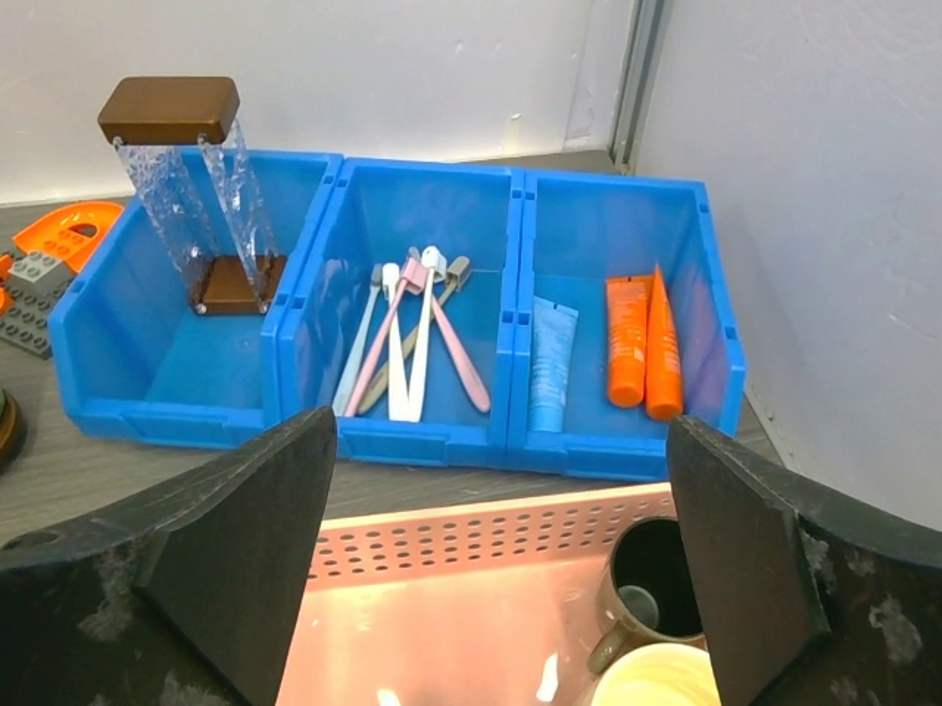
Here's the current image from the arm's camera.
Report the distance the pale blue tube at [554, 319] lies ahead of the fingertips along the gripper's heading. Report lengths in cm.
28.9 cm
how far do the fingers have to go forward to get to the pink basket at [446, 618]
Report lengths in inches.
1.8 in
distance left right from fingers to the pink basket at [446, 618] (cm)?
3.7 cm left
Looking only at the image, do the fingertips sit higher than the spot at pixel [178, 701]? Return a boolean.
true
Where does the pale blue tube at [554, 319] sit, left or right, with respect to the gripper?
right
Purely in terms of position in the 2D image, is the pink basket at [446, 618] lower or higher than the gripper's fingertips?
lower
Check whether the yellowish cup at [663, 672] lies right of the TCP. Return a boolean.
true
